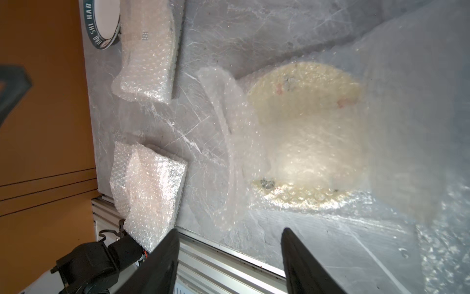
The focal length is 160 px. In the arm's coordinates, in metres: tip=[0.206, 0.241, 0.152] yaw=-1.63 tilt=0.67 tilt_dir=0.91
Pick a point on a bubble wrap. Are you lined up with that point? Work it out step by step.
Bubble wrap: at (147, 174)
Going straight down, the gripper lands at: (291, 176)
Error right in the image ≈ -0.263 m
Error up in the image ≈ -0.030 m
Image right, in the arm's axes = (cos(yaw), sin(yaw)) = (cos(-1.63), sin(-1.63)) = (-0.059, -0.998)
Image up, in the arm's axes = (-sin(yaw), cos(yaw)) = (0.998, -0.059)
Move = error right × image right + error up × image up = -0.263 × (-0.059, -0.998) + (-0.030) × (0.998, -0.059) = (-0.014, 0.264) m
New position = tip + move = (0.206, 0.241) + (-0.014, 0.264) = (0.192, 0.505) m
Length of the move = √((-0.014)² + 0.264²) = 0.264 m
Lined up (within 0.02 m)? 0.264 ≥ 0.02, so no
